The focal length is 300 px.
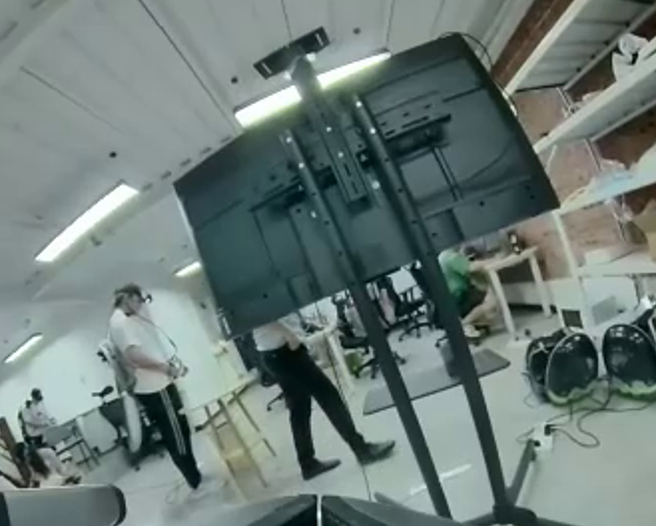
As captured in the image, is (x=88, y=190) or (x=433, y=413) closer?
(x=433, y=413)

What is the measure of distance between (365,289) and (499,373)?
184.6cm

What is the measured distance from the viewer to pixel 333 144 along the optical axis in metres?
0.906

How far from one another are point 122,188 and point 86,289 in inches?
112.93

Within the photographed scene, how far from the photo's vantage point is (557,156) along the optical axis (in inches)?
88.59

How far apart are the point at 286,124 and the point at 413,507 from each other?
1.622m

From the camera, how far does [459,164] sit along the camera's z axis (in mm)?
889

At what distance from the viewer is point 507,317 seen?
108.86 inches

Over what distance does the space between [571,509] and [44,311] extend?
590.1 cm

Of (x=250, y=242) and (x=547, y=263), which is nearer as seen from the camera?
(x=250, y=242)

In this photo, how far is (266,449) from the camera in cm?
224.0

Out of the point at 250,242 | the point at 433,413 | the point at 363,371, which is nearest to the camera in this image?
the point at 250,242

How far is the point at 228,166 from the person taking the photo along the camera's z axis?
3.682 feet

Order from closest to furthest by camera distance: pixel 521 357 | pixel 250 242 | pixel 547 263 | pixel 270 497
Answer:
pixel 250 242
pixel 270 497
pixel 521 357
pixel 547 263

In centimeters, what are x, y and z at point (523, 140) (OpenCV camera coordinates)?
(58.4, -40.2, 85.7)

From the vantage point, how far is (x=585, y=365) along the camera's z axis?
1190mm

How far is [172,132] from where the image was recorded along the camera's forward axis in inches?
98.50

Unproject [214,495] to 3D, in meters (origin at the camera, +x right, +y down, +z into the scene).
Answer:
(-0.863, 1.661, 1.711)

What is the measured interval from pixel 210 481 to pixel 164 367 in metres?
1.049

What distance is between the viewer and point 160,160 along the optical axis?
273.2 centimetres

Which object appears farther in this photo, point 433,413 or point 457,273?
point 457,273

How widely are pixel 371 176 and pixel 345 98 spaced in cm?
31.7

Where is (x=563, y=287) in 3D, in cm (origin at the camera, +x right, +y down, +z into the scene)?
(233.7, 12.2, 262.4)
